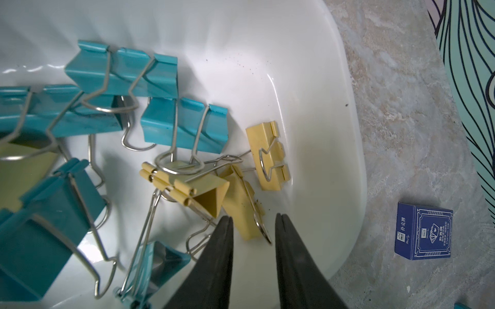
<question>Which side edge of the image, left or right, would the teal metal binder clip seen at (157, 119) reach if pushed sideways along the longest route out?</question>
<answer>right</answer>
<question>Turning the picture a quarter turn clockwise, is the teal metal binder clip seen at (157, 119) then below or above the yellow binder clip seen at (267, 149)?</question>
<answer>above</answer>
